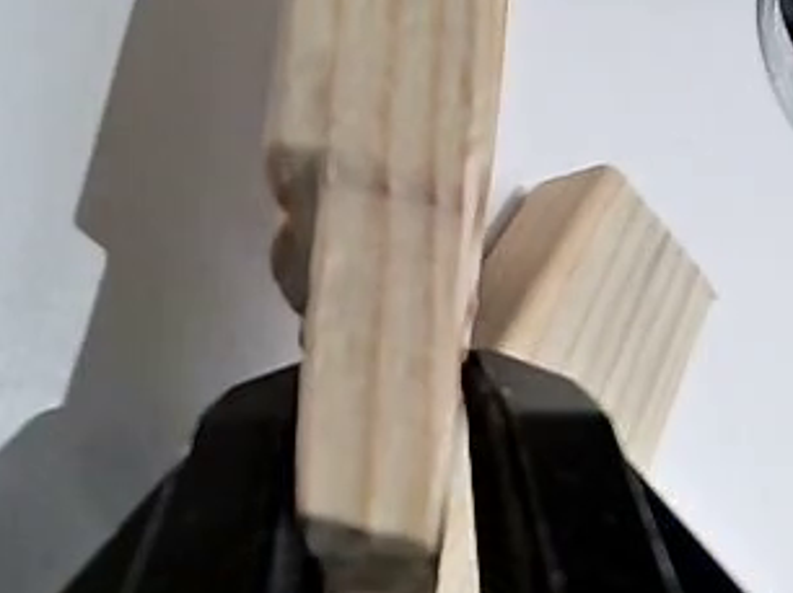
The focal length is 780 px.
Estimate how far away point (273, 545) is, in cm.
6.3
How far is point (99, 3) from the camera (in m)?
0.099
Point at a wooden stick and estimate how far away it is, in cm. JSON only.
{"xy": [387, 73], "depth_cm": 8.4}
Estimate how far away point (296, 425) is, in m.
0.076
